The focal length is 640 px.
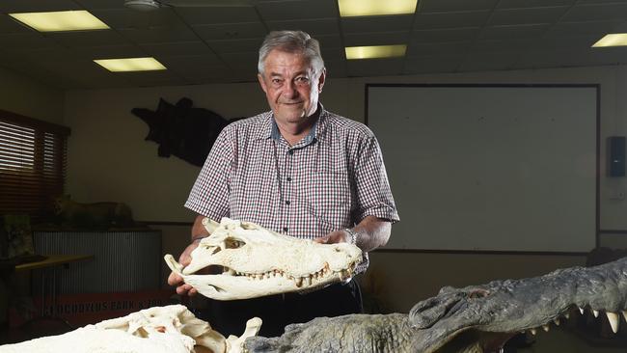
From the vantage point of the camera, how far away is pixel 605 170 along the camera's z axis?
24.7 feet

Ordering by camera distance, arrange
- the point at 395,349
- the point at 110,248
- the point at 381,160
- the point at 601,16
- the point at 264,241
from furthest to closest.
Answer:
1. the point at 110,248
2. the point at 601,16
3. the point at 381,160
4. the point at 264,241
5. the point at 395,349

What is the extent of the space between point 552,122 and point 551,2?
8.48 feet

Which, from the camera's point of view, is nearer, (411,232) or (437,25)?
(437,25)

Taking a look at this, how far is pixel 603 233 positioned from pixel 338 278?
7050 millimetres

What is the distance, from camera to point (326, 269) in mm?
1312

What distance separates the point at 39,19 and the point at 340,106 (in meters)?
3.66

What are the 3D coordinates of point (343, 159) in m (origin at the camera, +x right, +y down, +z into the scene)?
(0.09, -0.05, 1.94)

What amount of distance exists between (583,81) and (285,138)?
661cm

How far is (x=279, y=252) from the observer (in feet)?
4.50

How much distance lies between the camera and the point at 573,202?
24.8ft

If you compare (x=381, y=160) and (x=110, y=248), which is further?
(x=110, y=248)

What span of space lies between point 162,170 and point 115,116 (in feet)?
3.14

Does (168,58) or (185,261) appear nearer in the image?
(185,261)

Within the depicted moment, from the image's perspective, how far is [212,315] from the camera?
2.00 m

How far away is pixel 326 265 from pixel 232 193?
71cm

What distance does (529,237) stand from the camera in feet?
24.8

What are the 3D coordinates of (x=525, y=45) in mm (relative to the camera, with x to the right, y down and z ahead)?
(2203, -1360, 6629)

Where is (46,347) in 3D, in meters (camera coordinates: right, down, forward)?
(-0.43, 0.28, 1.04)

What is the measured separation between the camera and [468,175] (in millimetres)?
7723

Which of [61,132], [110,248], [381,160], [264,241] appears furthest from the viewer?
[61,132]

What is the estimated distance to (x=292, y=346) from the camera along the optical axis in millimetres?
1002

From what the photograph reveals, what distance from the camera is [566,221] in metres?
7.57
